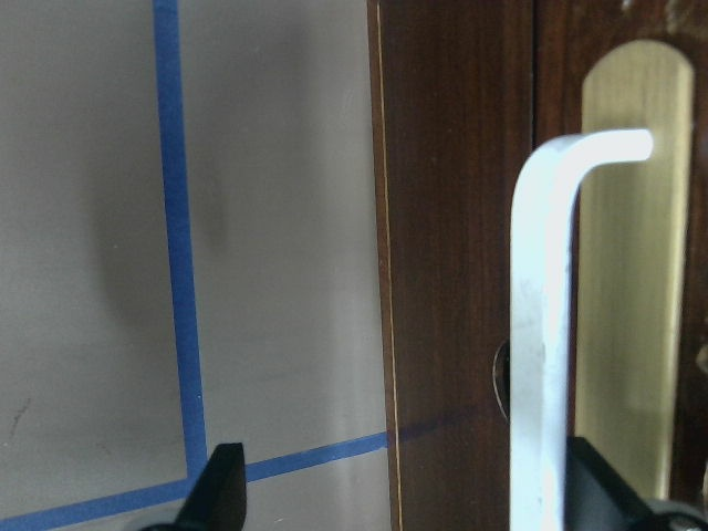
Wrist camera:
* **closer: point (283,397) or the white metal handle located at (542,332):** the white metal handle located at (542,332)
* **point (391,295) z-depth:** 27.0 cm
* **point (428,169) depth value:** 22.1 cm
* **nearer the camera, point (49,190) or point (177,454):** point (49,190)
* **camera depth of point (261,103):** 24.2 cm
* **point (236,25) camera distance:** 23.3 cm
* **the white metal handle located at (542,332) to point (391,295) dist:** 15.2 cm
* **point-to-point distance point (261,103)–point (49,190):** 9.9 cm
